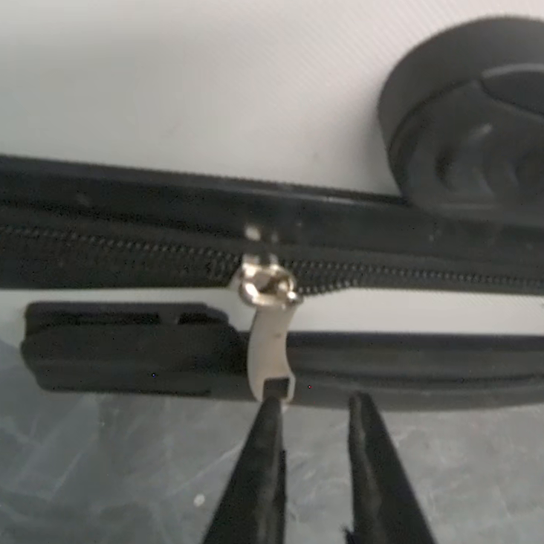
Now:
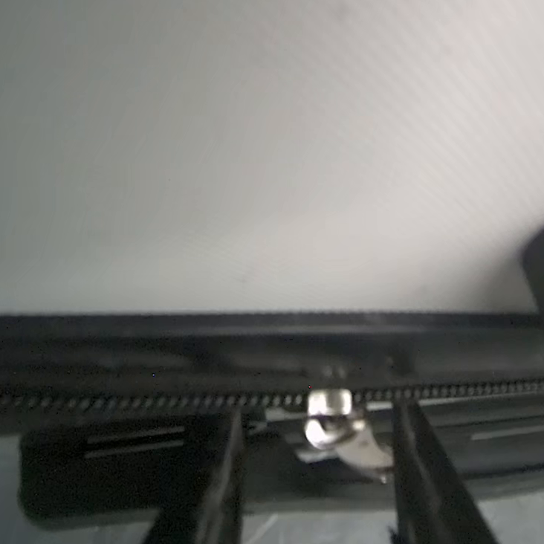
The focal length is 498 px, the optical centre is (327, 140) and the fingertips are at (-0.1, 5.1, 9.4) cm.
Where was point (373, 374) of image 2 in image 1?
[292, 240]
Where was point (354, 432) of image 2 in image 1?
[278, 291]
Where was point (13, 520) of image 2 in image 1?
[33, 404]
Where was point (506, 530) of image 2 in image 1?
[475, 469]
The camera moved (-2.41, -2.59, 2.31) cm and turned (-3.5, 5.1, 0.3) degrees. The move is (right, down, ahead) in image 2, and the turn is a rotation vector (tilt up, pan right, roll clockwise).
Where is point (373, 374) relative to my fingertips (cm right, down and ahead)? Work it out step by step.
Match in image 1: (292, 240)
Lens distortion: small
Corrected for the turn = (292, 240) rotated by (3.5, -5.1, -0.3) degrees = (248, 210)
Shift in y = 210 − 374 = -164 px
Pixels from centre = 210 − 140 = 70 px
Depth = (focal length × move down − pixels from centre × move ahead) ÷ shift = (498 × (-2.59) − 70 × 2.31) ÷ (-164) = (-1289.82 − 161.7) ÷ (-164) = -1451.52 ÷ (-164) = 8.9 cm
Right of the camera ≈ 0.8 cm
Down from the camera ≈ 3.9 cm
From the fingertips = (right, down, depth) − fingertips = (0.8, 3.9, 8.9) − (-0.1, 5.1, 9.4) = (0.9, -1.2, -0.5) cm
Would the fingertips close on that exact spot? maybe
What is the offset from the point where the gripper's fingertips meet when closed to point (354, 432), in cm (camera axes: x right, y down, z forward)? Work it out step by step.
Match in image 1: (278, 291)
Lens distortion: small
Corrected for the turn = (278, 291) rotated by (3.5, -5.1, -0.3) degrees = (235, 260)
Shift in y = 260 − 432 = -172 px
Pixels from centre = 260 − 140 = 120 px
Depth = (focal length × move down − pixels from centre × move ahead) ÷ shift = (498 × (-2.59) − 120 × 2.31) ÷ (-172) = (-1289.82 − 277.2) ÷ (-172) = -1567.02 ÷ (-172) = 9.1 cm
Right of the camera ≈ 0.5 cm
Down from the camera ≈ 5.0 cm
From the fingertips = (right, down, depth) − fingertips = (0.5, 5.0, 9.1) − (-0.1, 5.1, 9.4) = (0.6, -0.1, -0.3) cm
Would the fingertips close on that exact spot? yes
